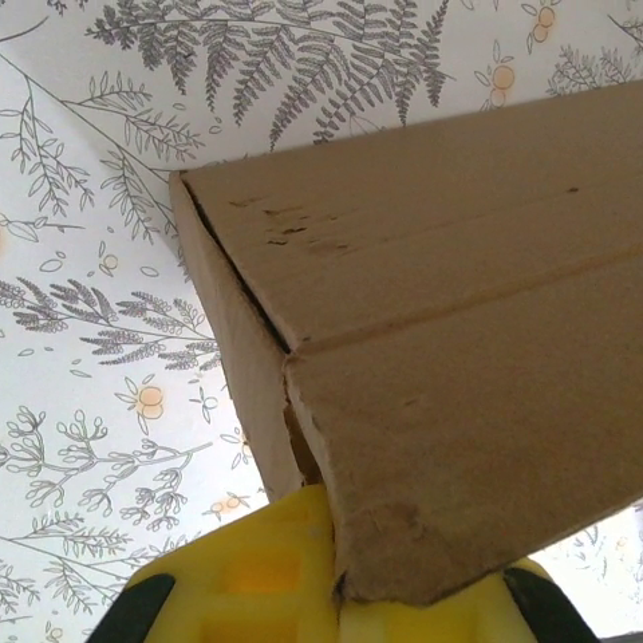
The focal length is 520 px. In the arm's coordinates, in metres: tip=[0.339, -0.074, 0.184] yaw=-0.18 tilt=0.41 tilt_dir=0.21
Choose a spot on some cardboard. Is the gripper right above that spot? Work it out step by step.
Cardboard: pixel (480, 318)
Where the gripper would land: (199, 299)
Error right in the picture ≈ 0.040 m
Error up in the picture ≈ 0.029 m (measured in the arm's xy plane; from this camera angle, the point appears below the landing spot)
Picture right, in the arm's axes = (cos(yaw), sin(yaw)) = (cos(-0.18), sin(-0.18)) = (0.984, -0.179)
Picture up, in the arm's axes = (-sin(yaw), cos(yaw)) = (0.179, 0.984)
Move = error right × picture right + error up × picture up = 0.040 × (0.984, -0.179) + 0.029 × (0.179, 0.984) = (0.045, 0.021) m
New position = tip + move = (0.339, -0.074) + (0.045, 0.021) = (0.384, -0.053) m
Distance to move = √(0.045² + 0.021²) = 0.050 m
Lined up (within 0.02 m)? 0.050 ≥ 0.02, so no
